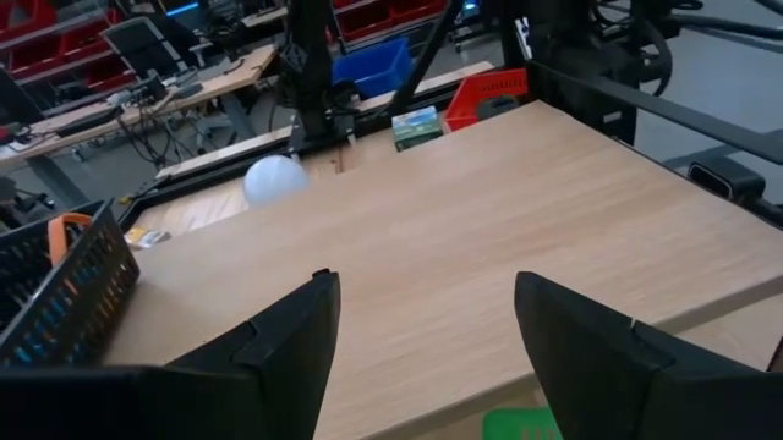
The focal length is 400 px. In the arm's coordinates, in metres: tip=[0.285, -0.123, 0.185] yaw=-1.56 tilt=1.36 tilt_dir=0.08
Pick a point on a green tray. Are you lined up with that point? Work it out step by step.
Green tray: pixel (515, 419)
Going straight down, the gripper lands at: (463, 388)
Gap right in the picture ≈ 0.015 m
Gap up in the picture ≈ 0.035 m, ignoring height (the point only appears below the landing spot because of the viewpoint)
Picture right, in the arm's axes = (cos(yaw), sin(yaw)) = (cos(-1.56), sin(-1.56)) = (0.011, -1.000)
Picture up, in the arm's axes = (-sin(yaw), cos(yaw)) = (1.000, 0.011)
Move = gap right × picture right + gap up × picture up = 0.015 × (0.011, -1.000) + 0.035 × (1.000, 0.011) = (0.035, -0.015) m
Goal = tip + move = (0.285, -0.123) + (0.035, -0.015) = (0.320, -0.138) m
Distance to move = √(0.035² + (-0.015)²) = 0.038 m
Lined up (within 0.02 m)? 0.038 ≥ 0.02, so no
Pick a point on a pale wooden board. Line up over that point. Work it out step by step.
Pale wooden board: pixel (523, 194)
Going straight down, the gripper lands at: (463, 388)
Gap right in the picture ≈ 0.047 m
Gap up in the picture ≈ 0.101 m
Picture right, in the arm's axes = (cos(yaw), sin(yaw)) = (cos(-1.56), sin(-1.56)) = (0.011, -1.000)
Picture up, in the arm's axes = (-sin(yaw), cos(yaw)) = (1.000, 0.011)
Move = gap right × picture right + gap up × picture up = 0.047 × (0.011, -1.000) + 0.101 × (1.000, 0.011) = (0.102, -0.046) m
Goal = tip + move = (0.285, -0.123) + (0.102, -0.046) = (0.387, -0.169) m
Distance to move = √(0.102² + (-0.046)²) = 0.112 m
Lined up before moving (within 0.02 m)? 0.112 ≥ 0.02, so no
